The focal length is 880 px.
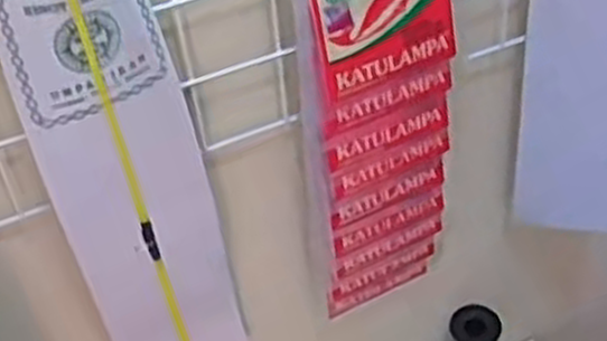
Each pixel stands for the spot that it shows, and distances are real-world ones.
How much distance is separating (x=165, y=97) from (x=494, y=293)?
0.525 metres

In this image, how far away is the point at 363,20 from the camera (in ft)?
1.811

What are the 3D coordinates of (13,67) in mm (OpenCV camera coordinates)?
(-153, -56, 488)

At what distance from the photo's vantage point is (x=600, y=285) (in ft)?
3.282

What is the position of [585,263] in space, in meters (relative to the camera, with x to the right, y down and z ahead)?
(0.320, 0.105, 0.987)

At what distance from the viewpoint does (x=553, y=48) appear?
64.7 cm

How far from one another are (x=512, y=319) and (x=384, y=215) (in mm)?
346

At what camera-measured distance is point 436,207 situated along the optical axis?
2.336 ft

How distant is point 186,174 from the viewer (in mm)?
580

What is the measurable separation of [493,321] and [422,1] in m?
0.398

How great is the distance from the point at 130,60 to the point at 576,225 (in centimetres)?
44.2

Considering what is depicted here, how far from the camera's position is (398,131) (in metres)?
0.623

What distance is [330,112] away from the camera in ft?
1.924

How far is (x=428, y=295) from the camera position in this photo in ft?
2.990

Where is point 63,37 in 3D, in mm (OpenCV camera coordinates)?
(-125, -71, 477)

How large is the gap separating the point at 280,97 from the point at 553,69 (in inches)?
8.59

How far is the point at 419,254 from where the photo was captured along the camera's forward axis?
2.455 ft

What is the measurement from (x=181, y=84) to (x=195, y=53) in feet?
0.072
